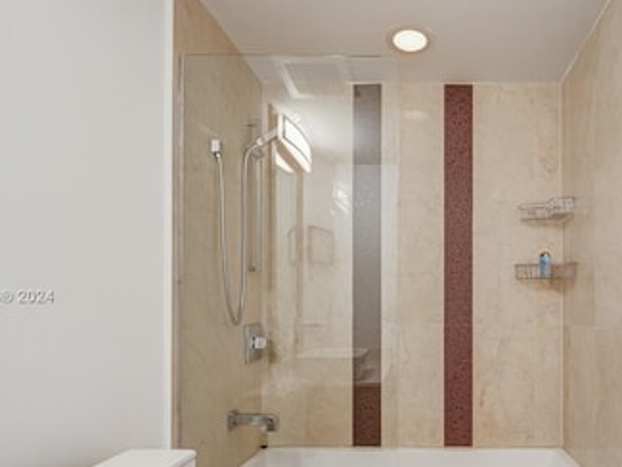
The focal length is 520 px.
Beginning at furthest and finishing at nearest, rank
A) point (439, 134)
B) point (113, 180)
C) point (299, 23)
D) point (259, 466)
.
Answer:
point (439, 134), point (299, 23), point (259, 466), point (113, 180)

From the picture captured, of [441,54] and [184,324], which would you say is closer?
[184,324]

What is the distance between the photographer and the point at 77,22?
1549 mm

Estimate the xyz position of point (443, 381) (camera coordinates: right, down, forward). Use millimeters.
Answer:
(685, 767, 2564)

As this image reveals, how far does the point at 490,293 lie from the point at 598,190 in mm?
812

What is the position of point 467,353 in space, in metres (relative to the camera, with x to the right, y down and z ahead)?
(0.82, 0.62, 2.56)

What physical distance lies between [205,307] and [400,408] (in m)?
1.20

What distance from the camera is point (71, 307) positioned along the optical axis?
1431mm

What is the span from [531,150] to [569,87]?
0.35 m

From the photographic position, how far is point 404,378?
2610mm

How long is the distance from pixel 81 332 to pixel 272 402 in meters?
0.81

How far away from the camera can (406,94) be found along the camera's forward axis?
2.82 m

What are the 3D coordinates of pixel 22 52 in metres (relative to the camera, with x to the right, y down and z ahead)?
(-0.59, -0.37, 1.34)

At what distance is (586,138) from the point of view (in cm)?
216

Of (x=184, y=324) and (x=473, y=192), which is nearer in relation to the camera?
(x=184, y=324)

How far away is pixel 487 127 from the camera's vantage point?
8.83 ft

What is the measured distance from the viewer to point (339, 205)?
201cm

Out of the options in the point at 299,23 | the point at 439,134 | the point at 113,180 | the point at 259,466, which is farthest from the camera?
the point at 439,134

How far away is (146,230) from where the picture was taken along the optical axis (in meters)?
1.83

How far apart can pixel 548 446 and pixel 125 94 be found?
2336 millimetres

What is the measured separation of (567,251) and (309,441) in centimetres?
154

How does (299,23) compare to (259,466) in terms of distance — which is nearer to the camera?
(259,466)

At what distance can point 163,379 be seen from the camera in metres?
1.87
